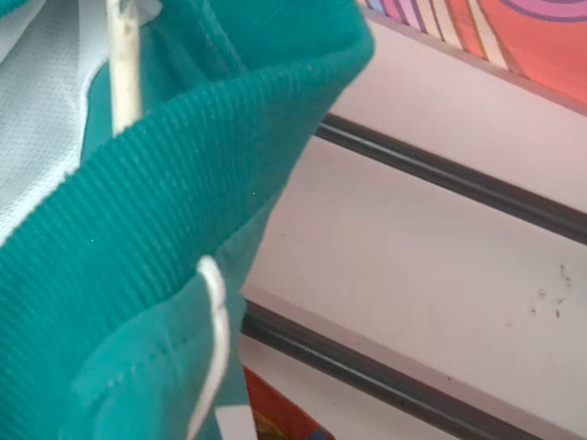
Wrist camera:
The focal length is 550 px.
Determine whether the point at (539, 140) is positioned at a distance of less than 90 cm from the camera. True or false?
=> true
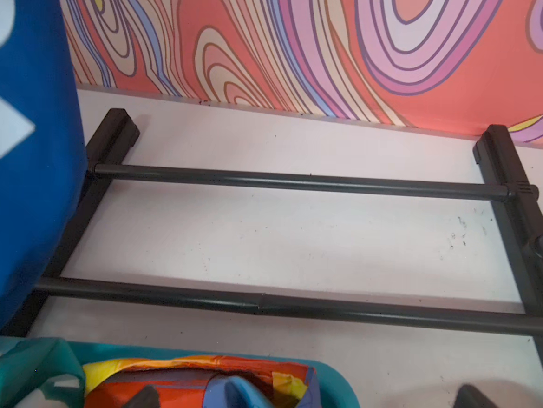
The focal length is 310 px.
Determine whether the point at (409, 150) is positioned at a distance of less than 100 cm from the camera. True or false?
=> true
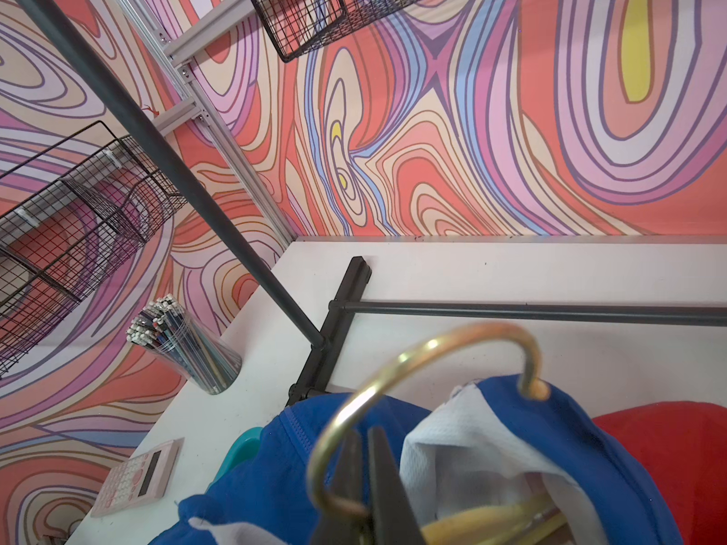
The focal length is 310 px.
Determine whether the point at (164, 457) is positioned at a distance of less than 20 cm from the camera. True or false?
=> false
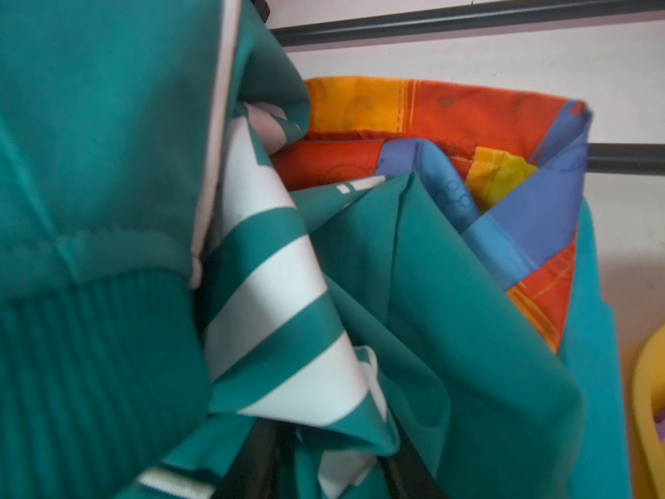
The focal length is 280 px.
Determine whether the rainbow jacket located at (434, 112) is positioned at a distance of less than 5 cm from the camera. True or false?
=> false
